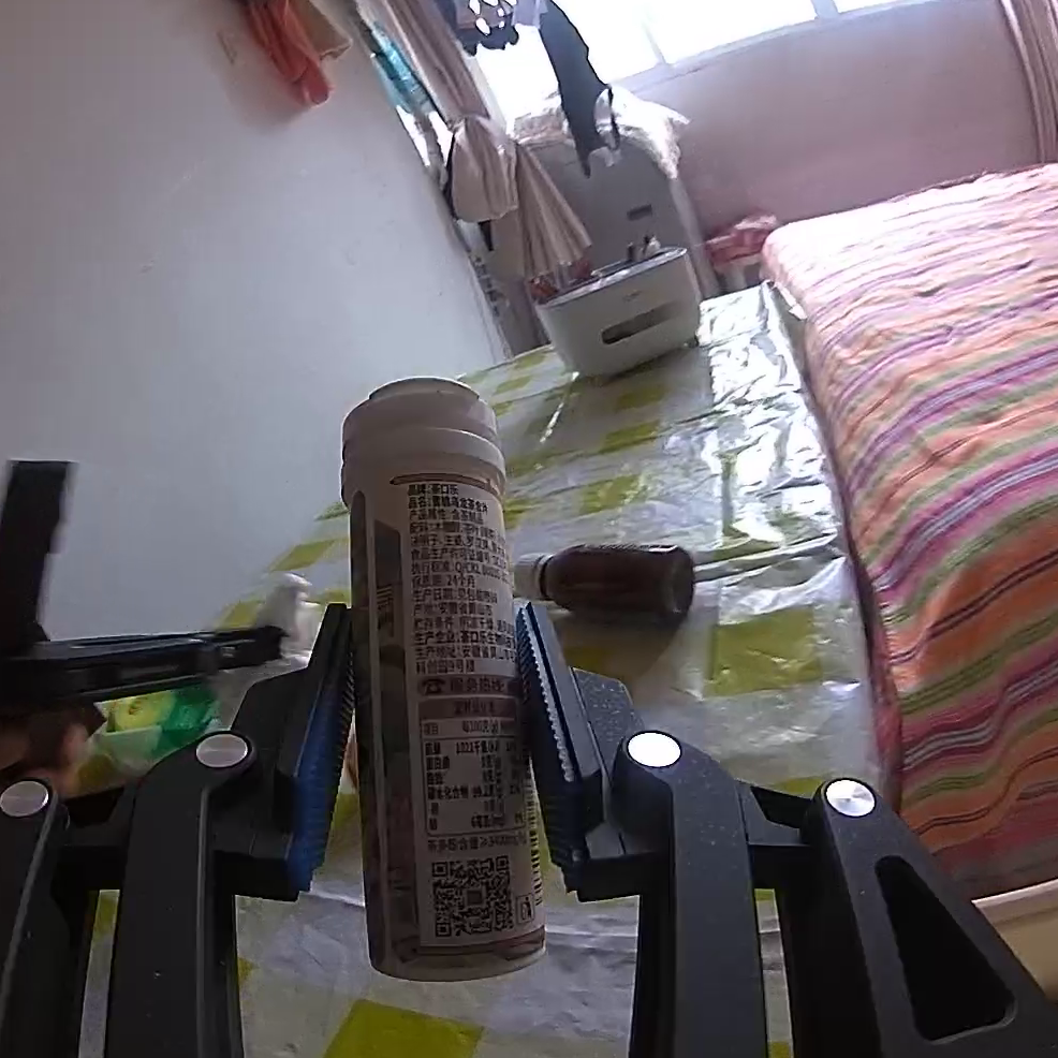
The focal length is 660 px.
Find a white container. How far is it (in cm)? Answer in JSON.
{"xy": [442, 764], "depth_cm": 9.0}
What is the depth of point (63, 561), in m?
0.691
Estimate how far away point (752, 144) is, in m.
2.177
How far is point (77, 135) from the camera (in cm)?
78.5
